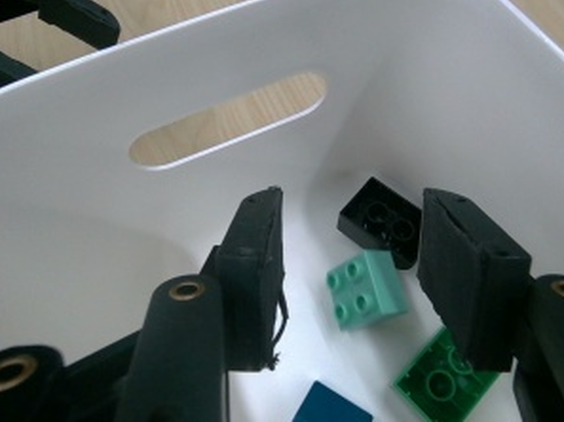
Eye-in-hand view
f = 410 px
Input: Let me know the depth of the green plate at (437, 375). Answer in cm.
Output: 18.6 cm
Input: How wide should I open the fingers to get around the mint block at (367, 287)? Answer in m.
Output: 0.036 m
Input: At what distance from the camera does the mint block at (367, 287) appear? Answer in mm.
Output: 195 mm
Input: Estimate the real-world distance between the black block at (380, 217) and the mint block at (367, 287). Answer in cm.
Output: 4.4 cm
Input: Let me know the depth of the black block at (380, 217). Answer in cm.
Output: 22.3 cm
